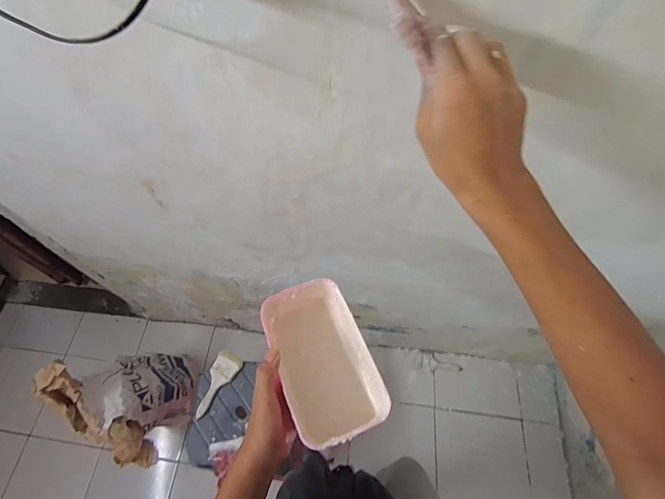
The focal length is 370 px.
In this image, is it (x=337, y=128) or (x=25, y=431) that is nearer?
(x=337, y=128)

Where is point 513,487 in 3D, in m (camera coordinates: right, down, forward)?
(0.619, 0.820, 1.350)

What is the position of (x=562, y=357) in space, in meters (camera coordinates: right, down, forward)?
(0.185, 0.087, 0.317)

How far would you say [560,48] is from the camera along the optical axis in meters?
0.379

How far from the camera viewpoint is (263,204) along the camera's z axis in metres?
0.675

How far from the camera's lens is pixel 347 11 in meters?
0.360

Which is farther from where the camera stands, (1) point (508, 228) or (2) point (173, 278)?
(2) point (173, 278)

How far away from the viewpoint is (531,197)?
30.3 centimetres

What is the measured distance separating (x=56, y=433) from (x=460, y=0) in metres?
1.771

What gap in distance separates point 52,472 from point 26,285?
2.726ft

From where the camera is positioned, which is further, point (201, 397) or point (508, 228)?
point (201, 397)

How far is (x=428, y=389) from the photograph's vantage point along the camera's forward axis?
145.3cm

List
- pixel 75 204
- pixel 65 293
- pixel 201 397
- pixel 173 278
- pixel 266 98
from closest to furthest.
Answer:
pixel 266 98, pixel 75 204, pixel 201 397, pixel 173 278, pixel 65 293

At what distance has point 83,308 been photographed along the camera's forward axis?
1.553 metres

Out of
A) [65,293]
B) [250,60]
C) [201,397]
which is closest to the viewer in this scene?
[250,60]

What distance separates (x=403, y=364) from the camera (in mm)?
1501

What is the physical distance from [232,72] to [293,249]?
455 mm

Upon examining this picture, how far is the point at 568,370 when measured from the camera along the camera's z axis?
1.041 ft

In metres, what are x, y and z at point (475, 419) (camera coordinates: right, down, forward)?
(0.542, 0.647, 1.477)

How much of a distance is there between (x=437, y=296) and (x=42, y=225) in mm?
1027

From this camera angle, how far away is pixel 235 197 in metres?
0.666

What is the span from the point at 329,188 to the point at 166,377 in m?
0.954

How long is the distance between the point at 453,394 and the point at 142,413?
1.134 meters
